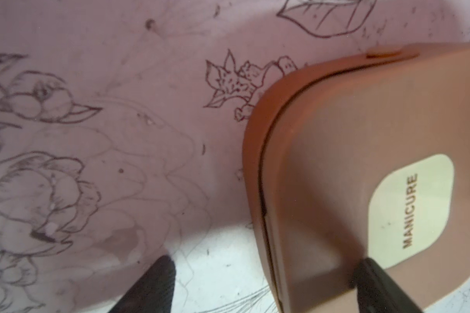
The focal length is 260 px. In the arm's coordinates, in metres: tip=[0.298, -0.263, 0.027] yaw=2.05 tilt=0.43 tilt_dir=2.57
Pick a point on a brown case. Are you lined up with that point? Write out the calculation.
Brown case: pixel (357, 115)
Spot straight below the gripper: (266, 273)
Offset right in the image ~ 0.022 m
Offset up in the image ~ 0.057 m
Image right, in the arm's axes = (cos(yaw), sin(yaw)) = (cos(2.05), sin(2.05)) = (-0.461, 0.887)
Image up, in the arm's axes = (-sin(yaw), cos(yaw)) = (-0.887, -0.461)
Move = offset right * image right + offset up * image up = 0.022 * (-0.461, 0.887) + 0.057 * (-0.887, -0.461) = (-0.061, -0.007) m
Target = tip + move = (0.298, -0.263) + (-0.061, -0.007) = (0.237, -0.270) m
Length of the move = sqrt((-0.061)**2 + (-0.007)**2) = 0.061 m
Lined up (within 0.02 m)? 0.061 >= 0.02, so no
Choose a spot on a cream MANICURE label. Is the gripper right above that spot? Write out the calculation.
Cream MANICURE label: pixel (412, 196)
Spot straight below the gripper: (266, 273)
Offset right in the image ~ 0.050 m
Offset up in the image ~ 0.027 m
Image right, in the arm's axes = (cos(yaw), sin(yaw)) = (cos(2.05), sin(2.05)) = (-0.461, 0.887)
Image up, in the arm's axes = (-sin(yaw), cos(yaw)) = (-0.887, -0.461)
Move = offset right * image right + offset up * image up = 0.050 * (-0.461, 0.887) + 0.027 * (-0.887, -0.461) = (-0.047, 0.032) m
Target = tip + move = (0.298, -0.263) + (-0.047, 0.032) = (0.251, -0.231) m
Length of the move = sqrt((-0.047)**2 + 0.032**2) = 0.057 m
Lined up (within 0.02 m)? 0.057 >= 0.02, so no
